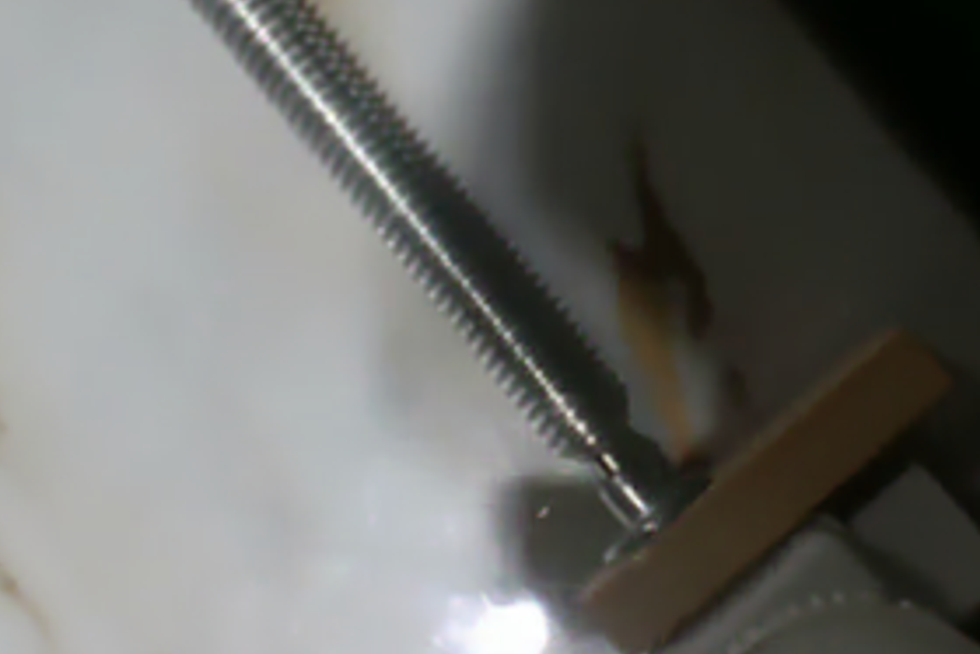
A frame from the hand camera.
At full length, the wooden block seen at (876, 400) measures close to 76 millimeters.
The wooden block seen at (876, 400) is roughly 17 millimeters across.
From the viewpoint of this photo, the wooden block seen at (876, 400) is 278 millimeters away.
